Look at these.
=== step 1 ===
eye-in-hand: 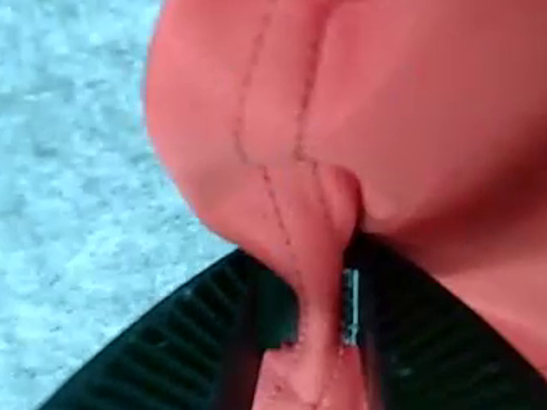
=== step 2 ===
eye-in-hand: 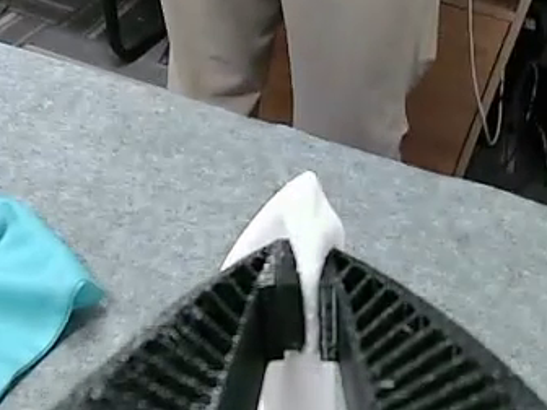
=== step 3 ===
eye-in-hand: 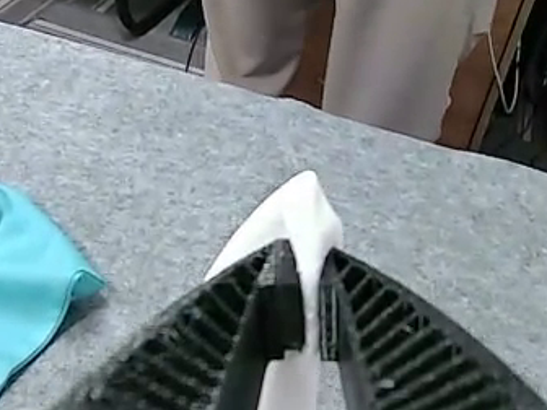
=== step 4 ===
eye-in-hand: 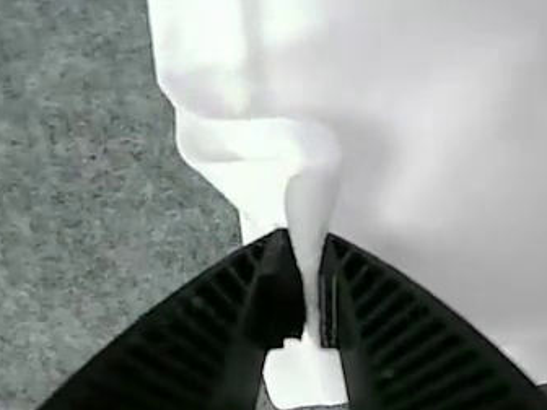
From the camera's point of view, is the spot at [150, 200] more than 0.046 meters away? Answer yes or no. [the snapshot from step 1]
Yes.
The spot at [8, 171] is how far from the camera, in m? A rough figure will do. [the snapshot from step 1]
0.11
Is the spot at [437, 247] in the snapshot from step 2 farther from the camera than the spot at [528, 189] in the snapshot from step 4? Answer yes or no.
Yes.
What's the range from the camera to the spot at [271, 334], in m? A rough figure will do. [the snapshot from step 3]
0.13
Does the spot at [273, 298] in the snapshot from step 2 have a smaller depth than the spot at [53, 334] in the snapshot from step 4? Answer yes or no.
Yes.
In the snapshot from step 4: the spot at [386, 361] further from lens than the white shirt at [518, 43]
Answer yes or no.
No.
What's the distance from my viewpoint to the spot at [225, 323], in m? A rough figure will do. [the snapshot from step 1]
0.11
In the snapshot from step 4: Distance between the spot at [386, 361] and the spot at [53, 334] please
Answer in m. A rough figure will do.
0.13
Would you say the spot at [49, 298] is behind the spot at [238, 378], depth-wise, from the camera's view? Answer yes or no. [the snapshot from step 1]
Yes.
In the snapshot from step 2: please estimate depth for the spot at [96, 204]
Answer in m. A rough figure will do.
0.52
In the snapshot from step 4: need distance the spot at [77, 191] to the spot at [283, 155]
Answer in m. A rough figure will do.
0.05
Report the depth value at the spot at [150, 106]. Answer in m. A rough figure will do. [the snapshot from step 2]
0.60
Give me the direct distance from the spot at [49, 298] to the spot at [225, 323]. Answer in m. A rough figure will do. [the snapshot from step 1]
0.04
